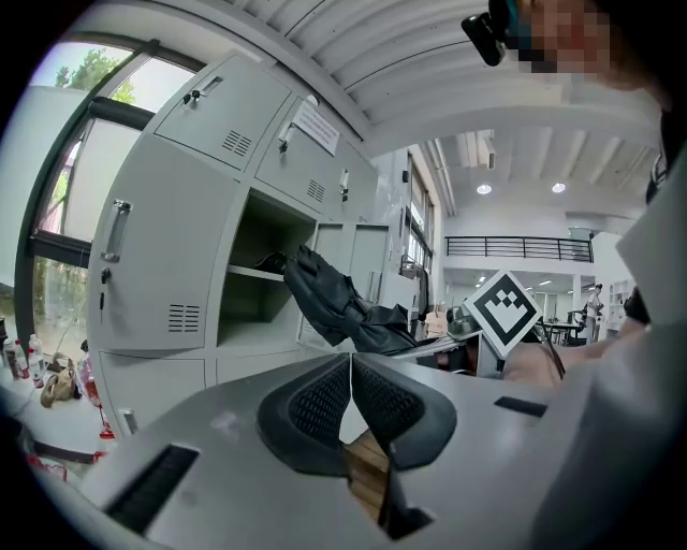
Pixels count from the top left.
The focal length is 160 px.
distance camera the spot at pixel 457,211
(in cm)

Around 579.0cm.

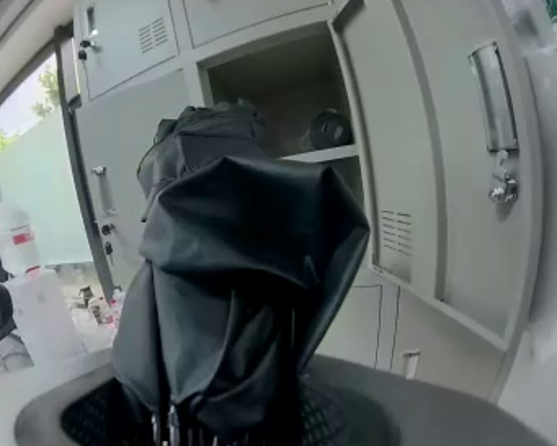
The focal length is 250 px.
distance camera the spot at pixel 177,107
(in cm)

Around 40.3cm.

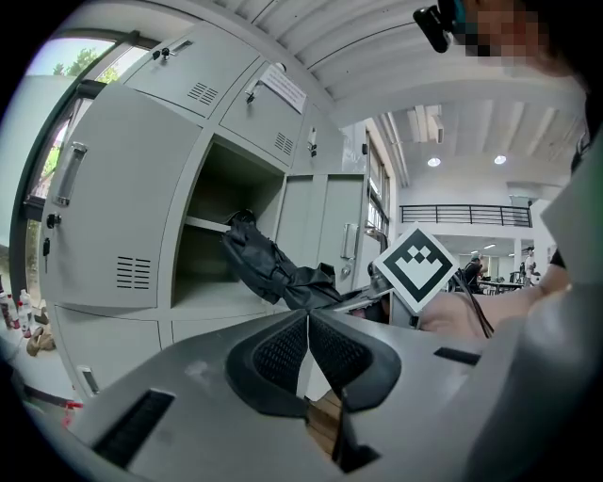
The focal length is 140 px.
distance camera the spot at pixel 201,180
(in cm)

Around 54.2cm.

